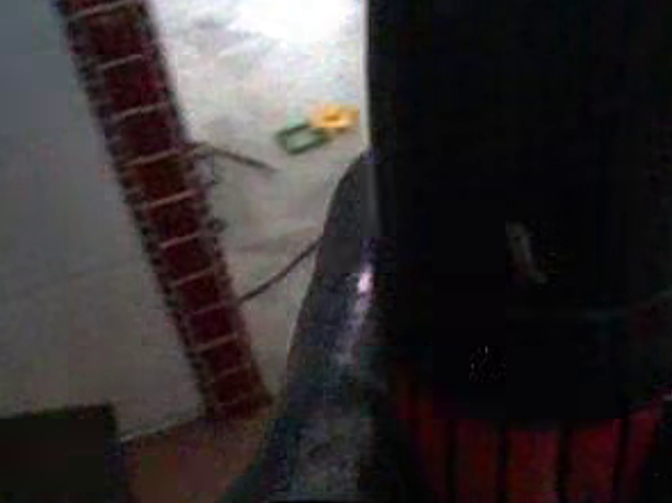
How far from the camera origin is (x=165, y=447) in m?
1.072

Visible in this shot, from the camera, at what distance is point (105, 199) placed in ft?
2.935

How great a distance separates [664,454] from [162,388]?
39.98 inches

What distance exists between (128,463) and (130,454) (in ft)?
0.042

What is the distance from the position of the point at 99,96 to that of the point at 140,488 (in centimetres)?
43.8

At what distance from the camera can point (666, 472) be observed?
66mm

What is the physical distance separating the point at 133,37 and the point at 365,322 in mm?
773

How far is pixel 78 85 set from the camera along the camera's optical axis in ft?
2.698

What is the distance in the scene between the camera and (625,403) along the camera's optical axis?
61mm

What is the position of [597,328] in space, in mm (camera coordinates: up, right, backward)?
(-5, 17, -58)

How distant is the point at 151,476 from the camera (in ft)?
3.409

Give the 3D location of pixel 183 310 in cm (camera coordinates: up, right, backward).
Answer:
(-6.2, -15.5, -98.5)

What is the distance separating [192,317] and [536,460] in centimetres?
94.6

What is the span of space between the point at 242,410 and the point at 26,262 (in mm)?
310

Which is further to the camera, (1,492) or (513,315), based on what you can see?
(1,492)

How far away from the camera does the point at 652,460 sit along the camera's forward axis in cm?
6.7

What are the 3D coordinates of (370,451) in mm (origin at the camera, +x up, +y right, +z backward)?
(-14, 3, -66)

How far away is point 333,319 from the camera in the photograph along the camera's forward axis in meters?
0.077

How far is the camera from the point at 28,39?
787 millimetres

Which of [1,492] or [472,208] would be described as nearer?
[472,208]
